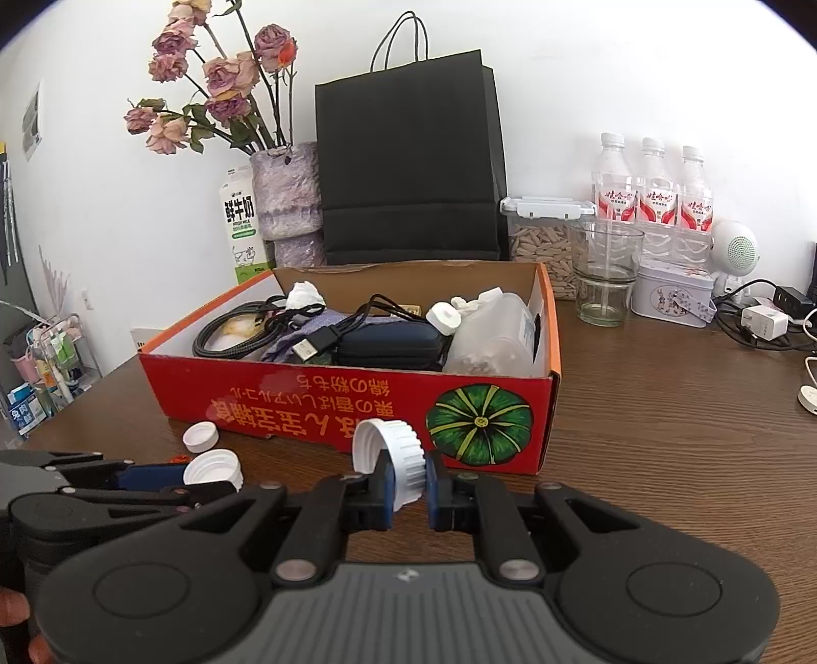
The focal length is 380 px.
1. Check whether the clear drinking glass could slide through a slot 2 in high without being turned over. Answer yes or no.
no
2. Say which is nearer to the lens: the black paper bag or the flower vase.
the black paper bag
